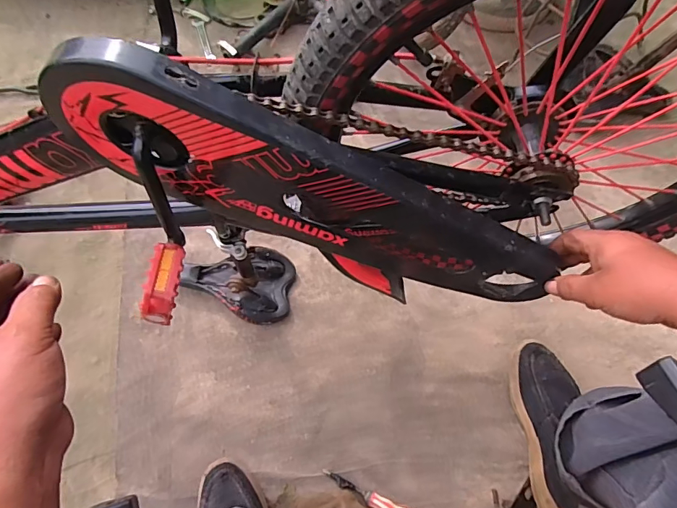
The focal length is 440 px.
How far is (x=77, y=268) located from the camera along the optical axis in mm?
815

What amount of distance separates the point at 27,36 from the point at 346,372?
1.04 metres

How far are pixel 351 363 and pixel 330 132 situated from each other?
48.1 cm

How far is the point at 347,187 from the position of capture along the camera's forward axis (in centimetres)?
36.0

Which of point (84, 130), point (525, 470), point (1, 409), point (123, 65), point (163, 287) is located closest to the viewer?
point (1, 409)

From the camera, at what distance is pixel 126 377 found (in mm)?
744

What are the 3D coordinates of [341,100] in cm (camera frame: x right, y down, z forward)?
(0.2, -12.8, 36.6)

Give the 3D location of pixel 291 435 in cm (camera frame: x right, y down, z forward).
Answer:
(-7.8, 29.9, 72.3)

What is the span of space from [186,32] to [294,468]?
3.131ft

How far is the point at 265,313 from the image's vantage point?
0.77 meters

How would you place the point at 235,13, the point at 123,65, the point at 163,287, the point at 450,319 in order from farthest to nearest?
the point at 235,13, the point at 450,319, the point at 163,287, the point at 123,65

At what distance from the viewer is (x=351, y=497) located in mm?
649

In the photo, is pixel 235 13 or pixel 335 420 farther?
pixel 235 13

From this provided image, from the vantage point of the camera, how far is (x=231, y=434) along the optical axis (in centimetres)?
71.9

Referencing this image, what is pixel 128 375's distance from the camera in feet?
2.45

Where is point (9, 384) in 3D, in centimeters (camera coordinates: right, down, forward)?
(-18.1, 7.2, 24.1)

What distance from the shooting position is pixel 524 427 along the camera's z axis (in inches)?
28.17

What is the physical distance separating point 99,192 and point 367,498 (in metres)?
0.78

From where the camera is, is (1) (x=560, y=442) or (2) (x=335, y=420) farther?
(2) (x=335, y=420)

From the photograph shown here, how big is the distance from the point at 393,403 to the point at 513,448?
20.5cm

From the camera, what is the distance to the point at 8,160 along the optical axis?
45.8 cm

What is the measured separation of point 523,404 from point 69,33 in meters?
1.23

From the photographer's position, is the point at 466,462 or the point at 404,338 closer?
the point at 466,462
